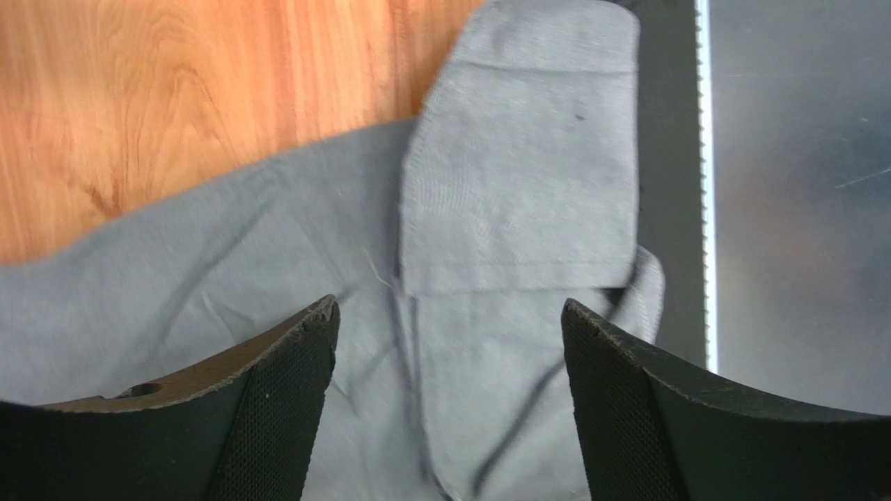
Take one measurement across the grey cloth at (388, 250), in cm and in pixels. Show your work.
Physical size ≈ 28.9 cm
Edges: (62, 250), (644, 250)
Size in pixels = 644 - 62 = 582 px
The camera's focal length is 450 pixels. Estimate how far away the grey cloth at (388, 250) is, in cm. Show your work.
Depth = focal length * physical size / size in pixels = 450 * 28.9 / 582 = 22.3 cm
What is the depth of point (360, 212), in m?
0.23
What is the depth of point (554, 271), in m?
0.25
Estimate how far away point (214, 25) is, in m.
0.20
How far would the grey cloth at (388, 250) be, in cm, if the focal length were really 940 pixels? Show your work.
Depth = focal length * physical size / size in pixels = 940 * 28.9 / 582 = 46.7 cm
